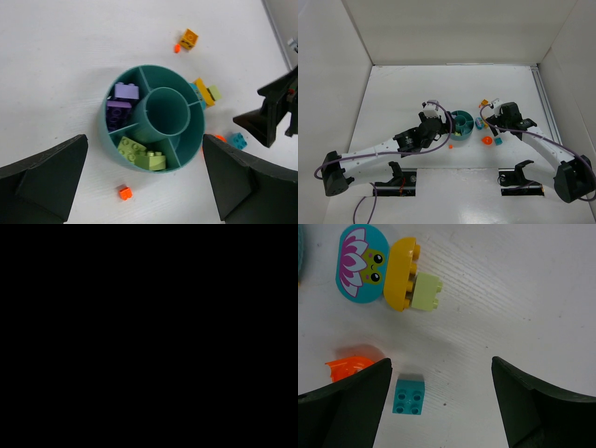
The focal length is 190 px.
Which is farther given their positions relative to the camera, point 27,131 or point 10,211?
point 27,131

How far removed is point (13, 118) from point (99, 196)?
0.169 metres

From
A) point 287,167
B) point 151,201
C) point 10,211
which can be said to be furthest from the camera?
point 287,167

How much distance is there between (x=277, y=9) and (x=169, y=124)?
2.131 feet

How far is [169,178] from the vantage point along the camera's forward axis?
340 mm

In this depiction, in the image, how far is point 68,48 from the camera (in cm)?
33.4

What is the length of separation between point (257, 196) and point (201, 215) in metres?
0.319

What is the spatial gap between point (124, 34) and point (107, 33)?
3.5 cm

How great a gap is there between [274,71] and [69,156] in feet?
1.981

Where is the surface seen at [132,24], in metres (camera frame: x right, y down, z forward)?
(-0.033, -0.177, 0.399)

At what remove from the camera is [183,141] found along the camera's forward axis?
12.12 inches

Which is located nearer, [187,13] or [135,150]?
[135,150]

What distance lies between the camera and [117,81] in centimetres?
26.2

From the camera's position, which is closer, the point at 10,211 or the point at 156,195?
the point at 10,211

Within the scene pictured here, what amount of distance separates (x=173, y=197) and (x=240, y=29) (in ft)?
1.554

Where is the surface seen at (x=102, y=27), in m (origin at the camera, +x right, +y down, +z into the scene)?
(-0.088, -0.159, 0.371)

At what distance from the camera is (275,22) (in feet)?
2.115

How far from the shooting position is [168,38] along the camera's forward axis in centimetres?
42.6

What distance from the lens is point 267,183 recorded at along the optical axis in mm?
66

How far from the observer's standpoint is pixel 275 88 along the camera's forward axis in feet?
1.117

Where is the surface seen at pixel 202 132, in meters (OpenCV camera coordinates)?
(0.077, 0.030, 0.281)

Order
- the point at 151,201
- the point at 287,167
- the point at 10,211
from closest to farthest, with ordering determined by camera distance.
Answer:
1. the point at 10,211
2. the point at 151,201
3. the point at 287,167

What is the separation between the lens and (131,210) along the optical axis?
302 millimetres
